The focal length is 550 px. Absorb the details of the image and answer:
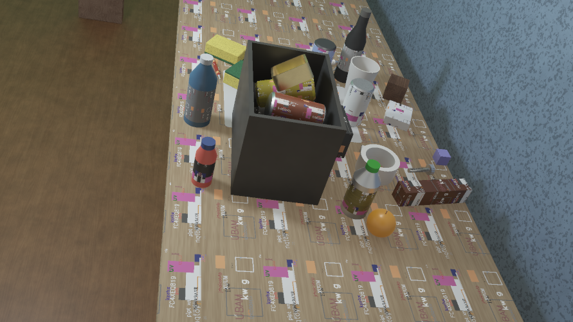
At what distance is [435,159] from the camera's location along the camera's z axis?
1.477 metres

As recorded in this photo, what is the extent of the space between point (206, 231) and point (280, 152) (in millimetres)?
219

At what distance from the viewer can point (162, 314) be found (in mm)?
946

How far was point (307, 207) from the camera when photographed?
122.9 cm

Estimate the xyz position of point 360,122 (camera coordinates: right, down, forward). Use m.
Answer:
(0.205, -0.107, 1.512)

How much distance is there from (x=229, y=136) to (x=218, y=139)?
0.107 feet

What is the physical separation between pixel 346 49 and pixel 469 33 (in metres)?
0.390

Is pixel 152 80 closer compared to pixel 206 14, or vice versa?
pixel 206 14

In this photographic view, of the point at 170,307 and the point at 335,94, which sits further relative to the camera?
the point at 335,94

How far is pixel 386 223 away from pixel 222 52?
28.85 inches

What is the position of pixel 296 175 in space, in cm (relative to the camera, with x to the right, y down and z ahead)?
(2.1, 3.2, 117.8)

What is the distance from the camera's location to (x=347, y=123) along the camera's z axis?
4.506 ft

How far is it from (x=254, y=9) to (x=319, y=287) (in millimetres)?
1166

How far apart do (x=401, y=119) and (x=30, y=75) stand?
1701 mm

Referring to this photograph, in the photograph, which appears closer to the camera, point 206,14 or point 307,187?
point 307,187

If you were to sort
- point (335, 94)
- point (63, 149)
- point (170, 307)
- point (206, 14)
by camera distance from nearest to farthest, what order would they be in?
point (170, 307), point (335, 94), point (206, 14), point (63, 149)

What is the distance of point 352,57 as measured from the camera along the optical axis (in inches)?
61.99

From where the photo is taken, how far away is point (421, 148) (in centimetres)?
151.1

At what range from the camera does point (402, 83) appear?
1.644 metres

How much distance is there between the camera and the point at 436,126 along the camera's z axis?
181.0 cm

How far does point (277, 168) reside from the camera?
116.0 centimetres

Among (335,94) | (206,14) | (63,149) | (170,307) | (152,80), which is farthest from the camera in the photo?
(152,80)

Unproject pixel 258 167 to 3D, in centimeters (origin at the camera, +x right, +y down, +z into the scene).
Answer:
(-5.8, 1.4, 115.5)
